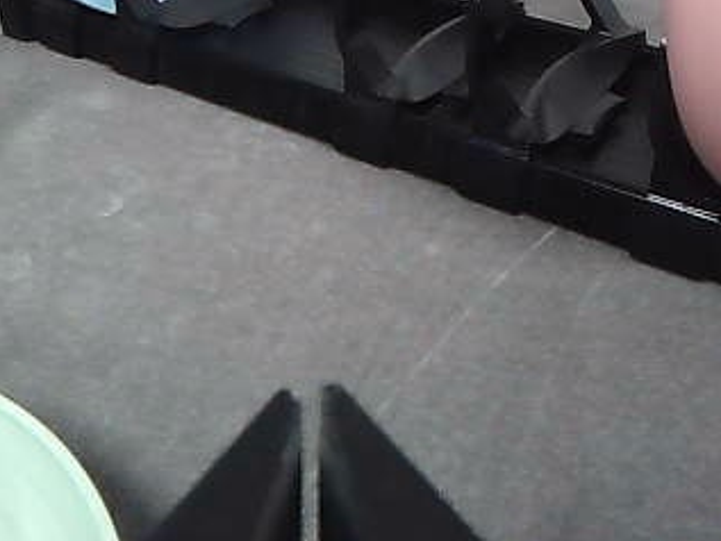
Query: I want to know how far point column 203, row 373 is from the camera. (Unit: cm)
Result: 30.2 cm.
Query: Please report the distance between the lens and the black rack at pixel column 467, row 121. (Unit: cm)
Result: 37.4 cm.
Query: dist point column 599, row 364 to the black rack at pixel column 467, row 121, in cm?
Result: 10.9 cm.
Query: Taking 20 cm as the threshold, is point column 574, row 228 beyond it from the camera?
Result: Yes.
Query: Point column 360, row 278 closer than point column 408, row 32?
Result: Yes.
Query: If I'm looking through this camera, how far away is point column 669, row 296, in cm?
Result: 33.3 cm.
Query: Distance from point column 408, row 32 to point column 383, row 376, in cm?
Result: 22.2 cm.
